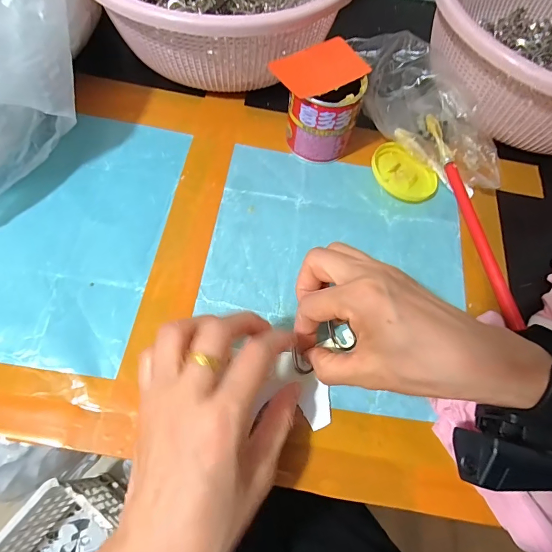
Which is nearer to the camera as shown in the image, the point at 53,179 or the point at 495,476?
the point at 495,476

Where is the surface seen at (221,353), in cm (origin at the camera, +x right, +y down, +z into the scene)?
(-3.0, 4.2, 19.8)

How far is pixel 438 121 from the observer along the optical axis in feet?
1.192

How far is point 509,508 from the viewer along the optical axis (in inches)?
9.54

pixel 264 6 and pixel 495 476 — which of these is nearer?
pixel 495 476

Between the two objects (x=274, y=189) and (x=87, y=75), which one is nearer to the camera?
(x=274, y=189)

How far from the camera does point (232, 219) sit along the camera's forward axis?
32.9cm

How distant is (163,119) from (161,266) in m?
0.168

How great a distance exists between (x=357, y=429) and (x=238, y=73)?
14.12 inches

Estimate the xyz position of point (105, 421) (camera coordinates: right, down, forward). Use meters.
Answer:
(-0.119, 0.101, 0.253)

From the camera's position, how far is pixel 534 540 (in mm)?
234

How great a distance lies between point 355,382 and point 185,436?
0.354 ft

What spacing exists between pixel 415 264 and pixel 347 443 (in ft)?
0.535

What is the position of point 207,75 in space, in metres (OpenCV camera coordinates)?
(-0.072, -0.211, 0.383)

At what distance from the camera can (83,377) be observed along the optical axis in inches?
10.34

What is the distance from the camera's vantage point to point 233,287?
30.1 cm

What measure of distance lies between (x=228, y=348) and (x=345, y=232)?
0.173m

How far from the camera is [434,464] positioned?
0.255m

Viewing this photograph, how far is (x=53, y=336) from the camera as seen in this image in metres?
0.272

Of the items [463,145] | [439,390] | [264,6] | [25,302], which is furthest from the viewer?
[264,6]

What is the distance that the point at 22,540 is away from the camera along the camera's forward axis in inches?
28.14

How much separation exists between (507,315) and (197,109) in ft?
1.156

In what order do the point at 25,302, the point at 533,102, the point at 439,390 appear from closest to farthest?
the point at 439,390 → the point at 25,302 → the point at 533,102
